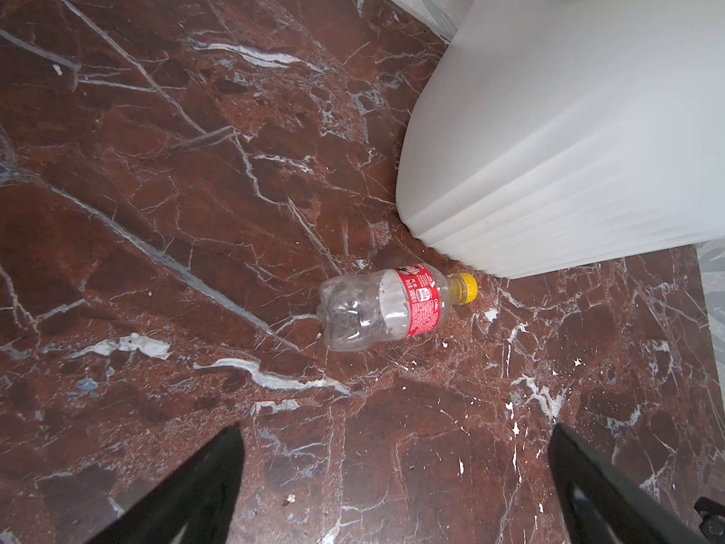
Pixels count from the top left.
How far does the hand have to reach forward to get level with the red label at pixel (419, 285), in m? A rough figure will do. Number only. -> 0.17
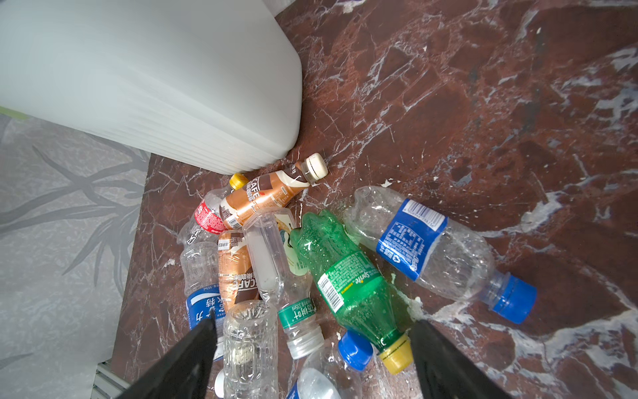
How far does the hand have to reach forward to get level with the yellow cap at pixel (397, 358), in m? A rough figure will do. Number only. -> 0.05
